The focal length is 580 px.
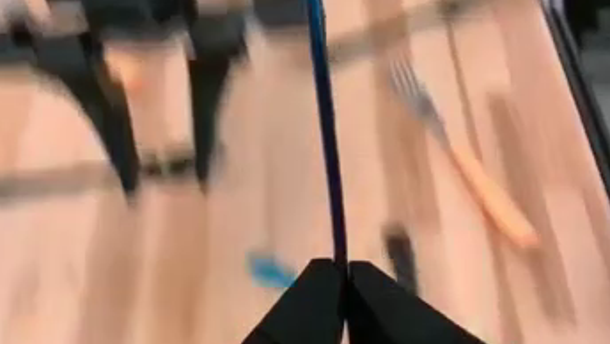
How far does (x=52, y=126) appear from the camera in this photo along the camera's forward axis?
1.503 ft

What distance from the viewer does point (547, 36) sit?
22.06 inches

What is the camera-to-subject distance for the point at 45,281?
389 mm

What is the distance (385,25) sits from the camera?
21.64 inches

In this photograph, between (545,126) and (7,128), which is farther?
(545,126)

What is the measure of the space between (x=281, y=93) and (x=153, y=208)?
150 millimetres

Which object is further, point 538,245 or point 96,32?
point 538,245

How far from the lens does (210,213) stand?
42.8 centimetres

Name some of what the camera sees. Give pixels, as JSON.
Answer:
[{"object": "slim fork", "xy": [316, 73]}]

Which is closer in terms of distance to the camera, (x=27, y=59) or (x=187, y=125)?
(x=27, y=59)

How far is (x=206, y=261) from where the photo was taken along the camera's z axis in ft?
1.336

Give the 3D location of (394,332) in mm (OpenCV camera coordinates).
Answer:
(12, 21, 75)

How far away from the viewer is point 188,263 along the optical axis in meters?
0.405

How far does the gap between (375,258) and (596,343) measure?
16.2cm

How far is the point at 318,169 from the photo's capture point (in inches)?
18.00

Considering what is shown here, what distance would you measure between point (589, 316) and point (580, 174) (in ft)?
0.401

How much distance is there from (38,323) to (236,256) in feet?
0.459

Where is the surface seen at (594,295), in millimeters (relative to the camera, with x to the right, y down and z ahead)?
(209, 89, 416)
